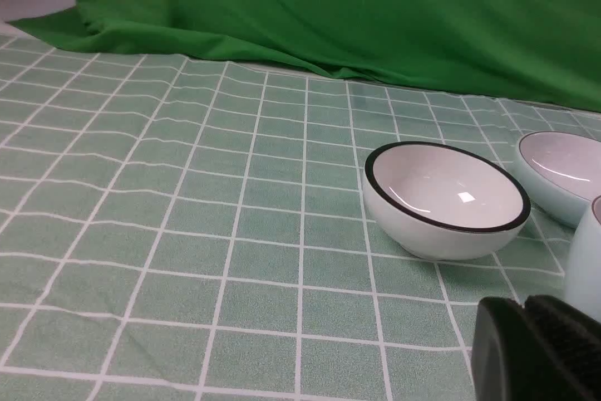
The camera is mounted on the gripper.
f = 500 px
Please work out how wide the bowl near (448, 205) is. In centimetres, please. The bowl near (448, 205): about 10.6 cm.
